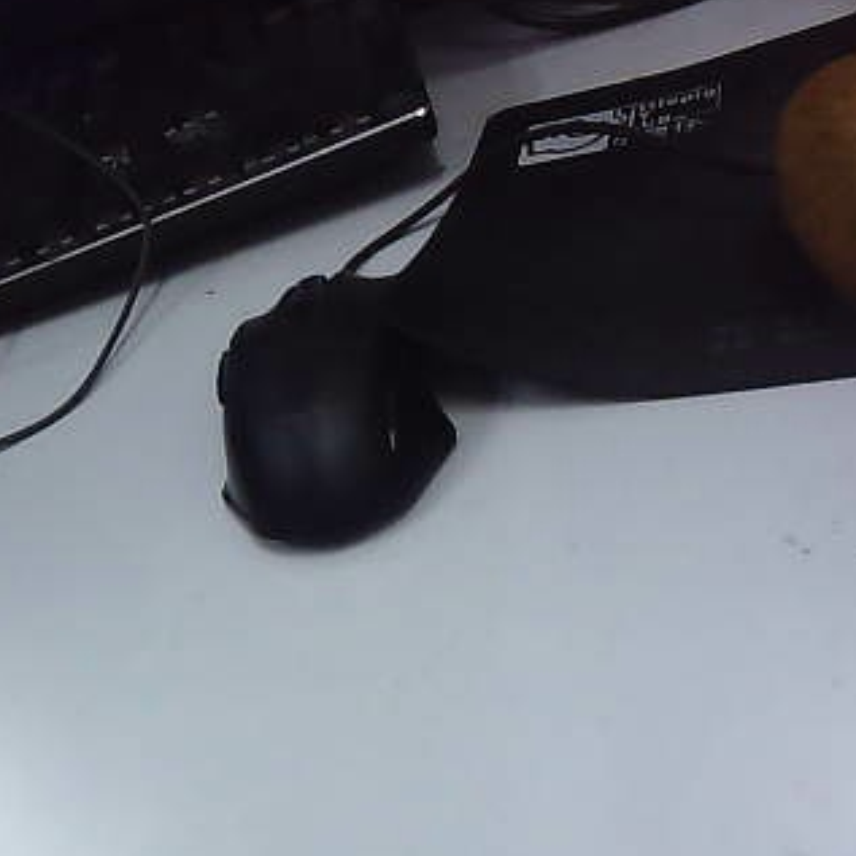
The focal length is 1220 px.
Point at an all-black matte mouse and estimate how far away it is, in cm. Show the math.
Pixel: (333, 414)
Edges: (224, 454), (424, 371)
Size in pixels = sqrt((424 - 224)^2 + (454 - 371)^2) = 217 px
Real size: about 6.1 cm
Distance = focal length * real size / size in pixels = 1220 * 6.1 / 217 = 34.3 cm
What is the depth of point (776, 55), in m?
0.45
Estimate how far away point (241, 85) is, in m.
0.50
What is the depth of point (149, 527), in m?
0.37
